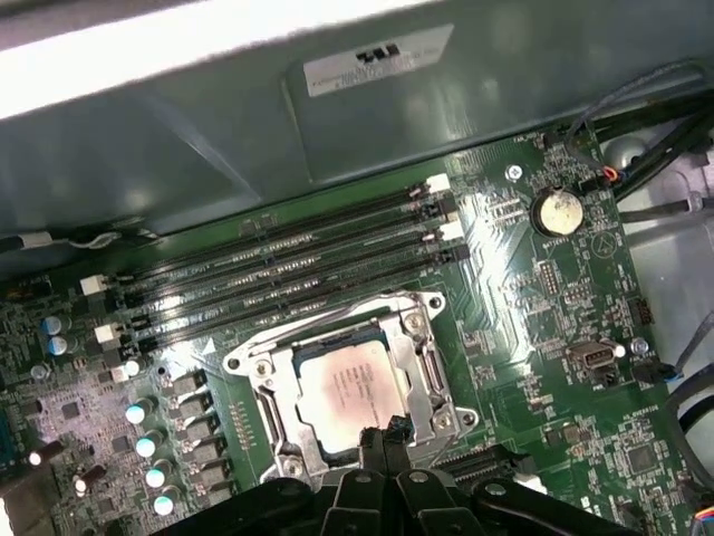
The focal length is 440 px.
What's the depth of the cpu at x=345, y=390 in this frame, in centimetres? Round it.
=> 19cm or so.
Say how far the spot at pixel x=690, y=40 is from the cpu at x=345, y=390. (in centimetres) Round it.
=> Around 18cm.
Roughly how far is the spot at pixel x=383, y=427 from the spot at pixel x=696, y=277 in the actual scene, in centimetres? Round it.
=> They're about 18cm apart.
Estimate how far from the lens the spot at pixel x=242, y=393 is. (in centimetres) Round it.
=> Its depth is about 20cm.
Distance of the spot at pixel x=629, y=413 from the lens, in centimetres? Round it.
=> Looks like 21cm.
